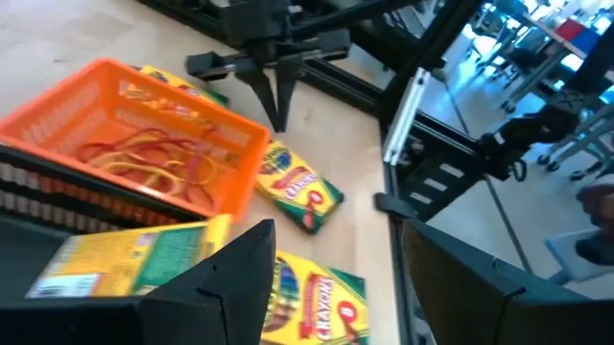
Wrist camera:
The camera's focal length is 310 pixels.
Query: Which vertical image direction should the gripper follow to keep its distance from the orange tray near x=88, y=111?
a) down b) up
Result: a
Query: Imagine someone sliding the orange tray near x=88, y=111 over to the yellow-and-green crayon box near x=303, y=195. Right or left, in the image?
a) right b) left
Result: a
Query: If the robot picked up the yellow-and-green crayon box near x=303, y=195, which way would it have to carry it in the image to reach the orange tray near x=88, y=111, down or up?
a) up b) down
Result: a
